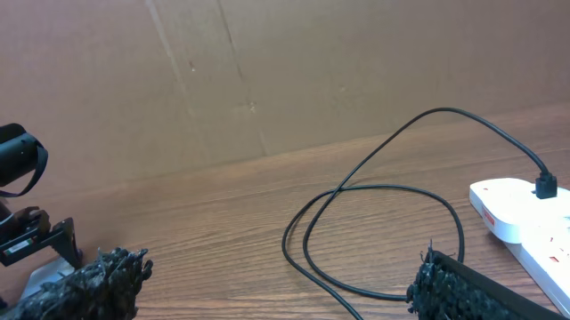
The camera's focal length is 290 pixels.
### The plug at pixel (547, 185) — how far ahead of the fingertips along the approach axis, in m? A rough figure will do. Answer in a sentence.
In the pointing direction, the distance still to close between the jaws and the plug at pixel (547, 185) is 0.15 metres.

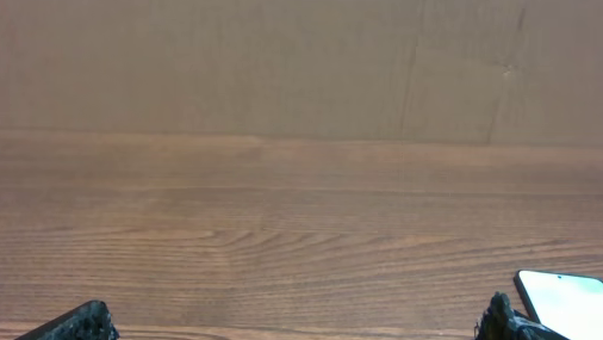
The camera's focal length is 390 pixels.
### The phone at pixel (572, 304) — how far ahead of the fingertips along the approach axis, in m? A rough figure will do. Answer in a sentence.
In the pointing direction, the distance still to close between the jaws and the phone at pixel (572, 304) is 0.17 metres.

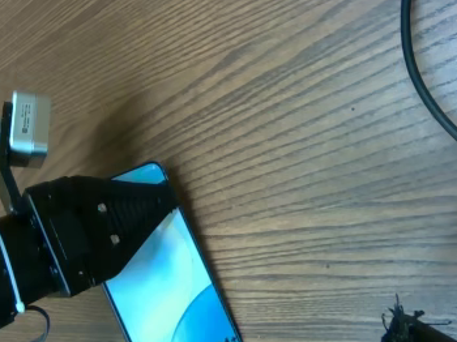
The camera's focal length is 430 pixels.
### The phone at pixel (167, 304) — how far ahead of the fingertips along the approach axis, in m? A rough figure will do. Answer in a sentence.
In the pointing direction, the distance still to close between the jaws and the phone at pixel (167, 304) is 0.17 metres.

